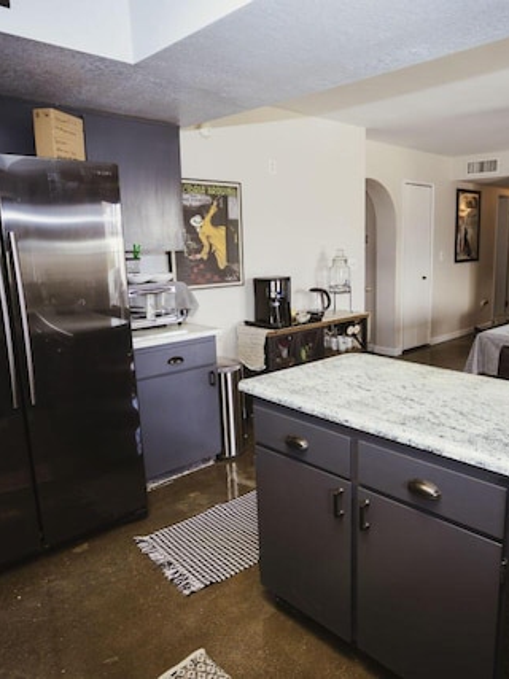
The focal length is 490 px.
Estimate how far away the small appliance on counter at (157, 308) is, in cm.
304.3
